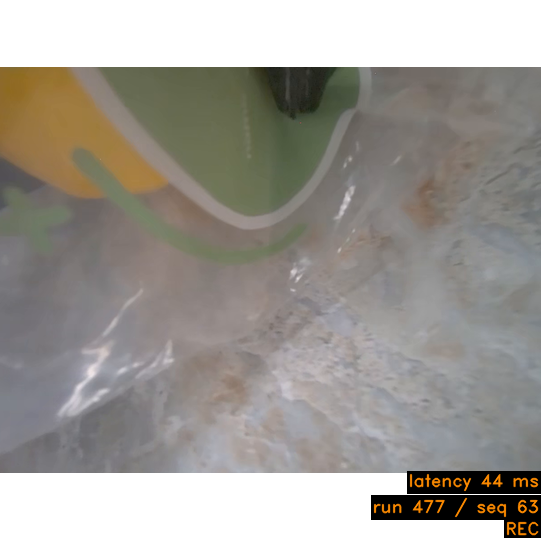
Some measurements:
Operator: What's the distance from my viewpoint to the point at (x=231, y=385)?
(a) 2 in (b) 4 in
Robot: b
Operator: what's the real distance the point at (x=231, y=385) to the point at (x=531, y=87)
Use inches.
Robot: 5 in.
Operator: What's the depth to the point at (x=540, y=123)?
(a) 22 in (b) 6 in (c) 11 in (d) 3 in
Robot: d
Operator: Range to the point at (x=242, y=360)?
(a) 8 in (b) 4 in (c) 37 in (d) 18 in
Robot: b
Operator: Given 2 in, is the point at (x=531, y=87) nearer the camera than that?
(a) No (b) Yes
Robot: a
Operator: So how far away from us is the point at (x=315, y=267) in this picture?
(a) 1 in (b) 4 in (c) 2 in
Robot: b
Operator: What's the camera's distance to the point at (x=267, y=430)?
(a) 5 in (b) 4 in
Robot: b
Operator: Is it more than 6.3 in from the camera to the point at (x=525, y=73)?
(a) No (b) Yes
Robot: a
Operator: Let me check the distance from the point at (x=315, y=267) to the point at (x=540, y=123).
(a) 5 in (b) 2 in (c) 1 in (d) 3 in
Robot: d
